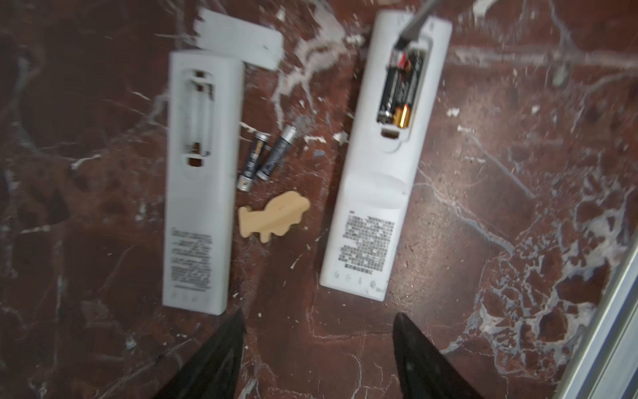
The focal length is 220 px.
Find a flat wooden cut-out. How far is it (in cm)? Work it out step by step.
Pixel: (272, 215)
Endpoints: (239, 229), (309, 205)
Span in pixels = √((309 − 239)² + (229 − 205)²) = 74 px
Real span ≈ 5.8 cm
Depth = focal length × real span ÷ span in pixels = 220 × 5.8 ÷ 74 = 17.2 cm
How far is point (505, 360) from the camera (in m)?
0.176
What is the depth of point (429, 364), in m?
0.066
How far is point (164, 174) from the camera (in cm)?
18.4
